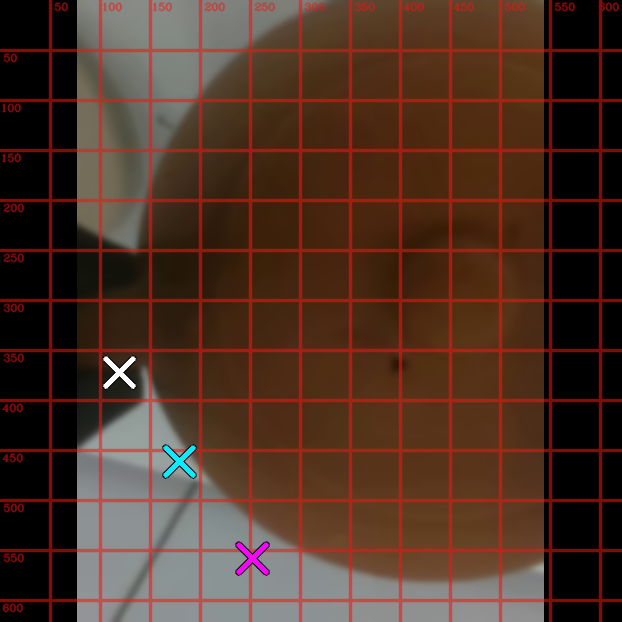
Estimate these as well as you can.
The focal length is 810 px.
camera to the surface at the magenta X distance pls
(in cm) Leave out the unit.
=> 43
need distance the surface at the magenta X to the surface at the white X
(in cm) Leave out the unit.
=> 34
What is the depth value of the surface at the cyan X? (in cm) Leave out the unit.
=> 41
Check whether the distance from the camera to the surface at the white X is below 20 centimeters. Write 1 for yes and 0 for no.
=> 1
